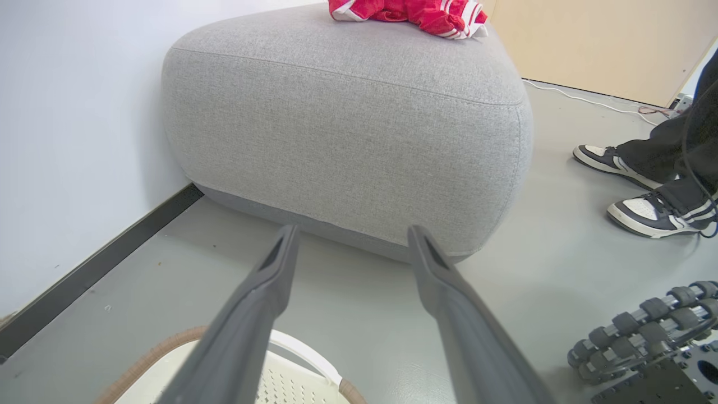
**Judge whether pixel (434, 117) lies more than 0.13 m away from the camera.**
yes

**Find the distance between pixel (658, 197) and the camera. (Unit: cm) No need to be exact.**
It's 63 cm away.

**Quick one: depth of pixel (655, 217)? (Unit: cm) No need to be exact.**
It's about 61 cm away.

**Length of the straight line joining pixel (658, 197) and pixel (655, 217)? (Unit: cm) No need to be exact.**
I get 6 cm.

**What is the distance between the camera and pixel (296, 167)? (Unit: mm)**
Maybe 376 mm.

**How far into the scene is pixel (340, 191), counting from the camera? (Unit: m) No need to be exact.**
0.37 m or so.

